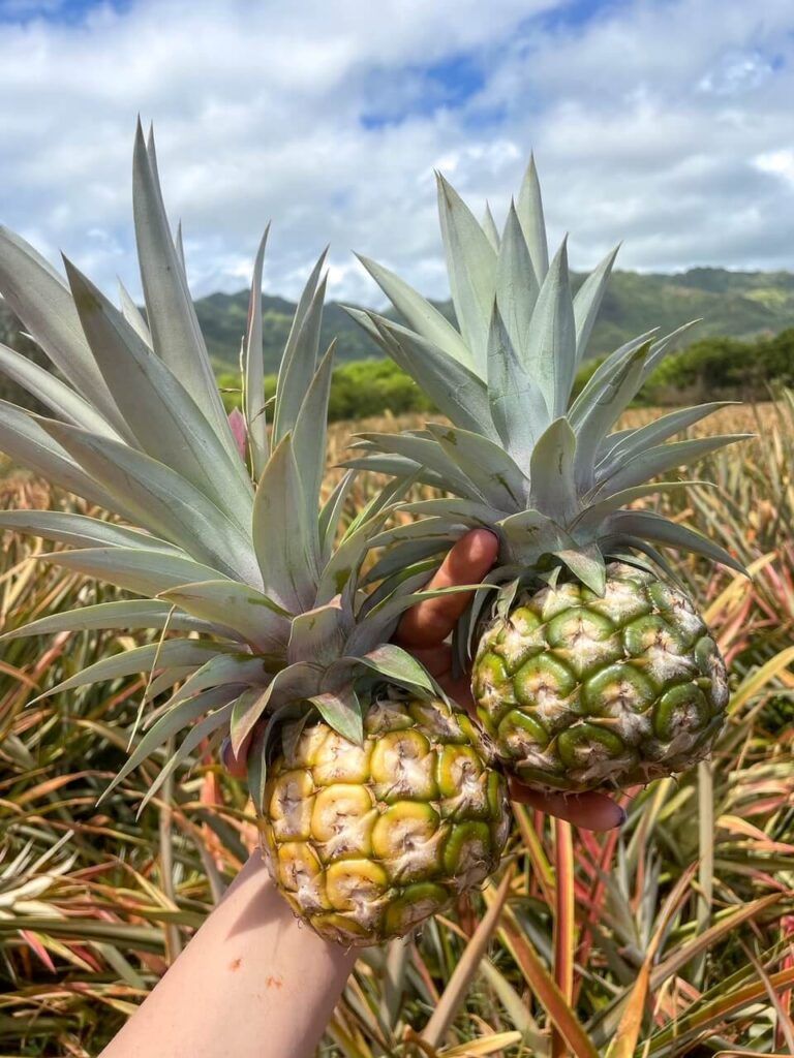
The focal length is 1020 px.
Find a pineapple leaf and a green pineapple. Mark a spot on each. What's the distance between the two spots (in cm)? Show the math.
Pineapple leaf: at (171, 297), depth: about 40.9 cm
Green pineapple: at (552, 509), depth: about 44.7 cm
Offset in the image plane: about 18.0 cm
Depth offset = 44.7 - 40.9 = 3.8 cm
Total distance = sqrt(offset in the image plane^2 + depth offset^2) = sqrt(18.0^2 + 3.8^2) = 18.4 cm
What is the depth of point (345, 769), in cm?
38.5
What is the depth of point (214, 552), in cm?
41.5
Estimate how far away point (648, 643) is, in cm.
40.8
